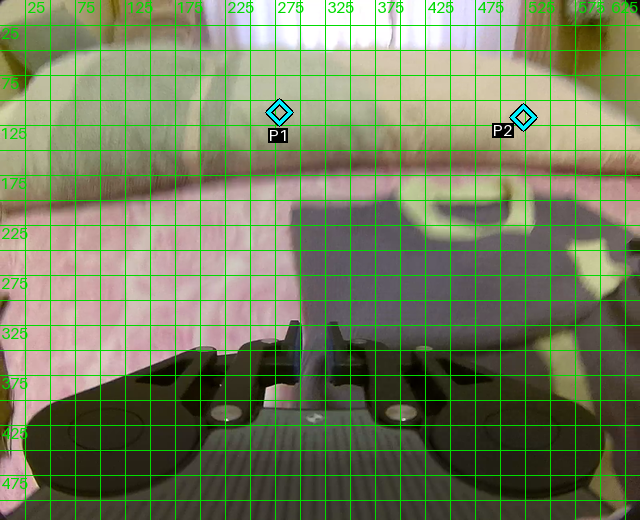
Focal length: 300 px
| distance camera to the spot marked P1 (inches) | 14.3 |
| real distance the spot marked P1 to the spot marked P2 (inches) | 16.0 |
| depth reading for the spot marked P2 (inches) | 14.9 |
